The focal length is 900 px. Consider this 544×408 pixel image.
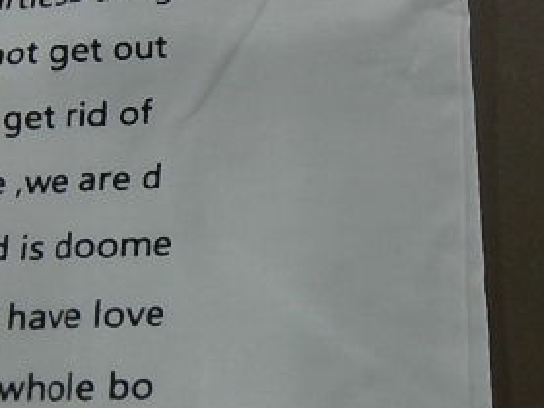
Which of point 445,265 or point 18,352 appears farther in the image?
point 18,352

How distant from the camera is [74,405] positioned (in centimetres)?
30.1

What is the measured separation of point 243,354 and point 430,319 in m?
0.060

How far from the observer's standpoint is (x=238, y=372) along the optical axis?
0.953 ft

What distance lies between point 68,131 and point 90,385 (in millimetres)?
86

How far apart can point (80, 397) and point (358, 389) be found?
0.089 metres

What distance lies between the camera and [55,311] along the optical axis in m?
0.309

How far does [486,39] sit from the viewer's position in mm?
294

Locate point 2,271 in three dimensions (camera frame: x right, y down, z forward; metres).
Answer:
(-0.088, 0.022, 0.316)

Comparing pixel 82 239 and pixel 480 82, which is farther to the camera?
pixel 82 239

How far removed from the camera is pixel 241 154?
0.304m

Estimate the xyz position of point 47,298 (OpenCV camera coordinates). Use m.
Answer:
(-0.072, 0.030, 0.311)

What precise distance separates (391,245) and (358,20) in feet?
0.257

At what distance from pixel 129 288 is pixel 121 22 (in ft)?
0.305

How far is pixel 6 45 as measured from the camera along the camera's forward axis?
33.1 cm

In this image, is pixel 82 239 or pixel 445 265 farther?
pixel 82 239

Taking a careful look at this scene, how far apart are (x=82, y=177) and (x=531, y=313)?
0.156 m

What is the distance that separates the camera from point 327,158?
29.7 cm

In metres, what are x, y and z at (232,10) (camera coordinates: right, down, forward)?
(-0.014, -0.067, 0.315)

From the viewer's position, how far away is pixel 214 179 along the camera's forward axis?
1.001 ft

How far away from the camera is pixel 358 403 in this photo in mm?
279
